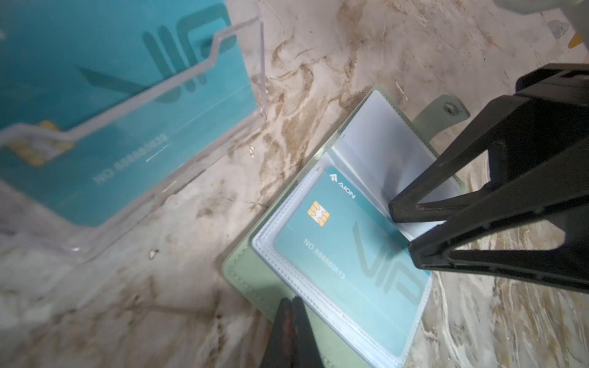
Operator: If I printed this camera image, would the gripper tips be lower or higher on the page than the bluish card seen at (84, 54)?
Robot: lower
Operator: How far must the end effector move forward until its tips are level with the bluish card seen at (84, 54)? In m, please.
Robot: 0.008
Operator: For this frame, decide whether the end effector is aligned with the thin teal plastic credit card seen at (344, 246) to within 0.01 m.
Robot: no
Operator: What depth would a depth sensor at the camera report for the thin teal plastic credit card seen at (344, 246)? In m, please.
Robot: 0.109
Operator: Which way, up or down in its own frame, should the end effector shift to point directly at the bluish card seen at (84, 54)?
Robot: up
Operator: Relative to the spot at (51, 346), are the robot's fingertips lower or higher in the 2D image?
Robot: higher
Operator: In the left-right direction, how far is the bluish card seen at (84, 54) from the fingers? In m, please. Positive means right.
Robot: -0.057
